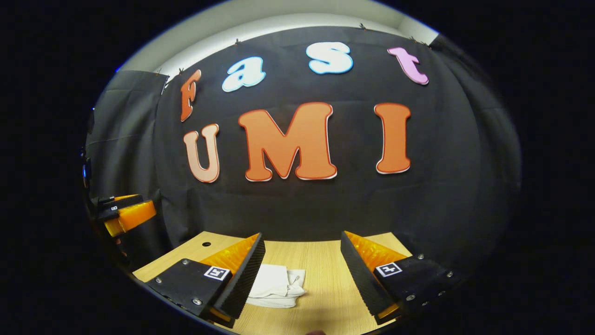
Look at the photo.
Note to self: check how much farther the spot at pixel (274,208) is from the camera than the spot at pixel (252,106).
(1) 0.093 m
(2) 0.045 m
1

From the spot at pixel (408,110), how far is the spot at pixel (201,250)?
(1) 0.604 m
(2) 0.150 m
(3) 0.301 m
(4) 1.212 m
4

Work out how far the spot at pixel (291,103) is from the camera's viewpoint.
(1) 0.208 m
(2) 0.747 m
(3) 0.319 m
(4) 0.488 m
4

